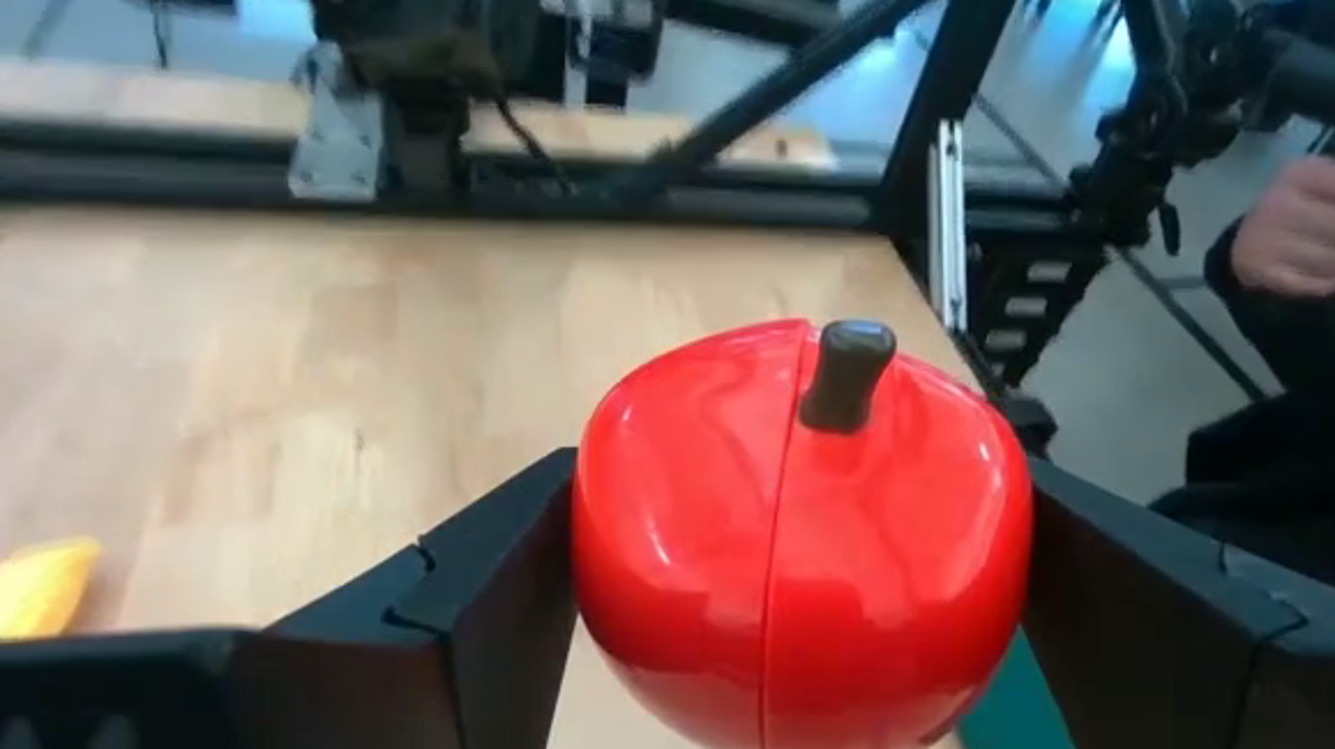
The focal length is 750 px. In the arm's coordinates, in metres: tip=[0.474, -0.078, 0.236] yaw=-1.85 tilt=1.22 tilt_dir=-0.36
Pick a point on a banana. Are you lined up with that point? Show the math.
Banana: pixel (42, 577)
Going straight down, the gripper lands at: (806, 492)
Gap right in the image ≈ -0.227 m
Gap up in the image ≈ 0.084 m, ignoring height (the point only appears below the landing spot because of the viewpoint)
Image right, in the arm's axes = (cos(yaw), sin(yaw)) = (cos(-1.85), sin(-1.85)) = (-0.276, -0.961)
Image up, in the arm's axes = (-sin(yaw), cos(yaw)) = (0.961, -0.276)
Move = gap right × image right + gap up × image up = -0.227 × (-0.276, -0.961) + 0.084 × (0.961, -0.276) = (0.143, 0.195) m
Target = tip + move = (0.474, -0.078) + (0.143, 0.195) = (0.617, 0.117) m
Length of the move = √(0.143² + 0.195²) = 0.242 m
Lined up (within 0.02 m)? 0.242 ≥ 0.02, so no
